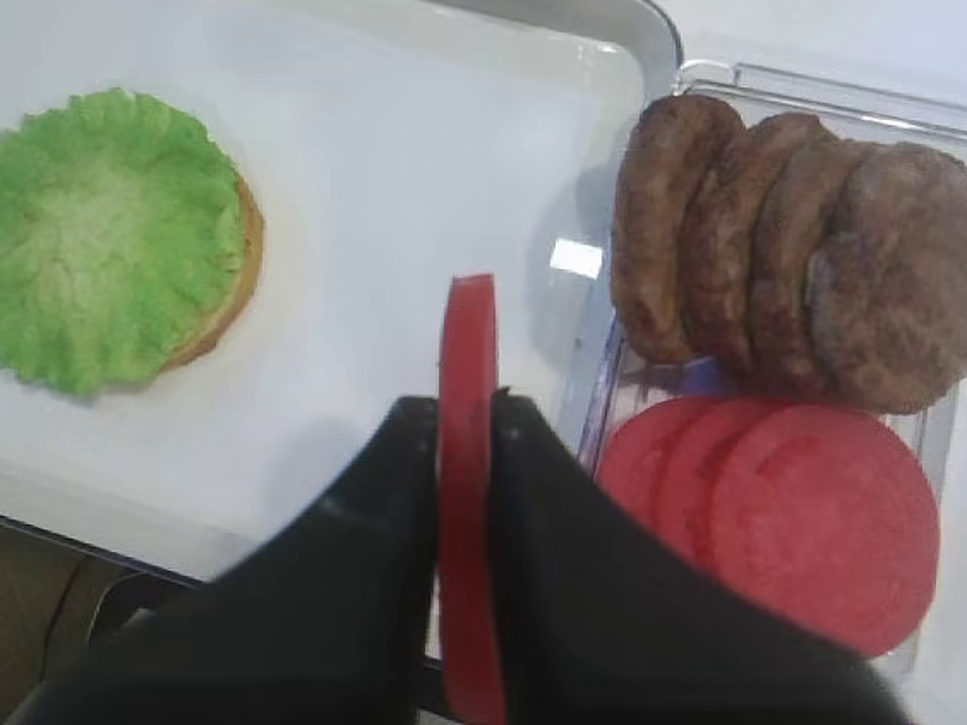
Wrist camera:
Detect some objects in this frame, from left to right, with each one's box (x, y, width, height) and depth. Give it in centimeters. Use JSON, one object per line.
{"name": "brown burger bun", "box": [163, 177, 101, 195], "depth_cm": 31.9}
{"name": "brown meat patty", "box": [612, 96, 132, 267], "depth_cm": 25.6}
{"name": "brown meat patty", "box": [679, 113, 154, 264], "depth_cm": 25.9}
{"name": "brown meat patty", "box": [748, 139, 130, 260], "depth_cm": 25.8}

